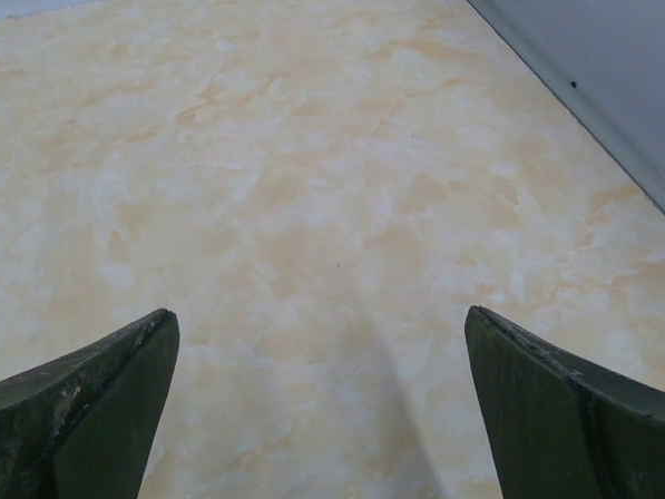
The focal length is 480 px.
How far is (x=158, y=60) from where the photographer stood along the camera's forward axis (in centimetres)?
36.3

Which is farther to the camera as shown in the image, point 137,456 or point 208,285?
point 208,285

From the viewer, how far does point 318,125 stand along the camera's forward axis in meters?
0.315

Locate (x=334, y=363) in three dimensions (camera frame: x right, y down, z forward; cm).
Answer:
(0.1, 5.3, 22.3)

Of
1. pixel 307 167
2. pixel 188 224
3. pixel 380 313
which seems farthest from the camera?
pixel 307 167

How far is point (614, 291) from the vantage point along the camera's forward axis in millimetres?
239

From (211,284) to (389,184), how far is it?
117 mm

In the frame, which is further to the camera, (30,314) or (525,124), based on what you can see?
(525,124)

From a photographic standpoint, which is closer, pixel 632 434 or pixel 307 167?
pixel 632 434

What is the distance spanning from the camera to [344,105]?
1.068 ft

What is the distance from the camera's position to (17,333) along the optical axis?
0.779ft

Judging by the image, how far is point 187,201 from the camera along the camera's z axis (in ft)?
0.926

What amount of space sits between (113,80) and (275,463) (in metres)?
0.294

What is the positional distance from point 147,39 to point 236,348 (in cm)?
27.9

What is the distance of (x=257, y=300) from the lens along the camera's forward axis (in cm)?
24.3

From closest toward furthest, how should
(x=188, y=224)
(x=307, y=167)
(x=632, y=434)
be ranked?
(x=632, y=434) < (x=188, y=224) < (x=307, y=167)

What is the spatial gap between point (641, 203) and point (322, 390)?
0.683ft

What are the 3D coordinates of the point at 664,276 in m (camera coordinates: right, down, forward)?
(0.170, 0.014, 0.243)

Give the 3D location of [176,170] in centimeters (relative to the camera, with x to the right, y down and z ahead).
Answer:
(-9.6, -4.8, 29.7)

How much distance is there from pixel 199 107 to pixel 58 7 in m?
0.203

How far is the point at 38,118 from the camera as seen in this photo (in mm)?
330

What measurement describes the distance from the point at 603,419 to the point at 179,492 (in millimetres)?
174

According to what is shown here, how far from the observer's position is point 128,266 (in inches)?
10.13
